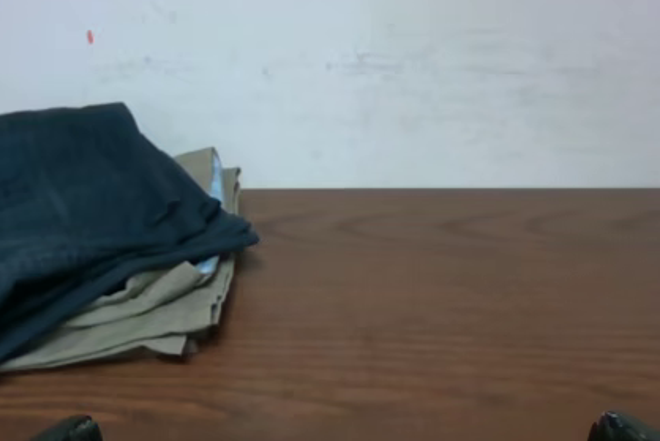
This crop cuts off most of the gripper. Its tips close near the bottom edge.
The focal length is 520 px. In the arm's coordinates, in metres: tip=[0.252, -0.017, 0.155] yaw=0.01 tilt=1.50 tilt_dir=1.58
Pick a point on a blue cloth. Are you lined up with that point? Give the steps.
Blue cloth: pixel (13, 209)
Going straight down, the gripper lands: below the picture
Error right in the picture: about -0.261 m
Error up in the picture: about 0.302 m
Picture right, in the arm's axes = (cos(yaw), sin(yaw)) = (cos(0.01), sin(0.01)) = (1.000, 0.010)
Picture up, in the arm's axes = (-sin(yaw), cos(yaw)) = (-0.010, 1.000)
Move = error right * picture right + error up * picture up = -0.261 * (1.000, 0.010) + 0.302 * (-0.010, 1.000) = (-0.264, 0.299) m
New position = tip + move = (0.252, -0.017) + (-0.264, 0.299) = (-0.012, 0.282) m
Length of the move = sqrt((-0.264)^2 + 0.299^2) = 0.399 m
Lined up (within 0.02 m)? 0.399 >= 0.02, so no
